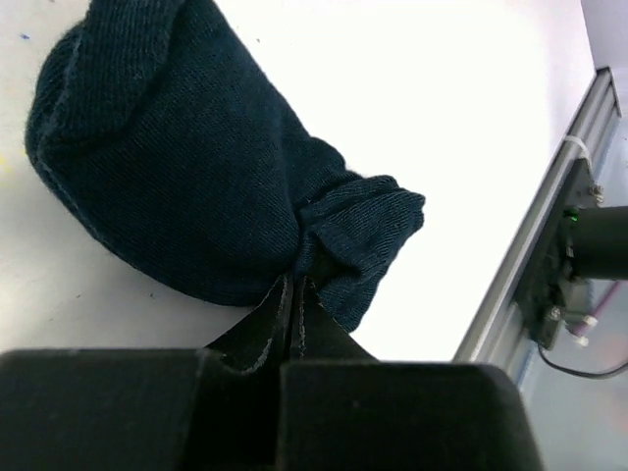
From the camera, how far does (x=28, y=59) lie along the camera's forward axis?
0.338 ft

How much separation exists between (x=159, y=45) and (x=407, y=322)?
6.78 inches

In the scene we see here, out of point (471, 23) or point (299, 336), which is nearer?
point (299, 336)

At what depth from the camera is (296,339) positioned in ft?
0.283

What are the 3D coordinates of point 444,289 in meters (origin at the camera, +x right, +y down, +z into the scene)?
(0.080, 0.031, 0.232)

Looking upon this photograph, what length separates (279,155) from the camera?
0.132m

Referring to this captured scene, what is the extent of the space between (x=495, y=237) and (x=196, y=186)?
0.236m

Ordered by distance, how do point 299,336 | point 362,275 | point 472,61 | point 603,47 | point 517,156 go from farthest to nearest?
point 603,47 → point 517,156 → point 472,61 → point 362,275 → point 299,336

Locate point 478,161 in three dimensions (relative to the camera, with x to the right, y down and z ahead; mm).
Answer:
(114, -53, 264)

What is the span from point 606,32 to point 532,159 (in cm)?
27.6

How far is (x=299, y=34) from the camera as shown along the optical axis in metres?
0.164

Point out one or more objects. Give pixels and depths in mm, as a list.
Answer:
- navy sock [187, 167]: 109 mm
- desk [412, 79]: 216 mm

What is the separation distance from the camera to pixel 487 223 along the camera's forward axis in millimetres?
271

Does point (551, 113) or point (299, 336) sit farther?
point (551, 113)

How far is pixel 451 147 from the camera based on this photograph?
0.241 m

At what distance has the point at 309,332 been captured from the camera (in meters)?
0.089

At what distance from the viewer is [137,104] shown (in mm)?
95

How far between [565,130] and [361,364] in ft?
1.475
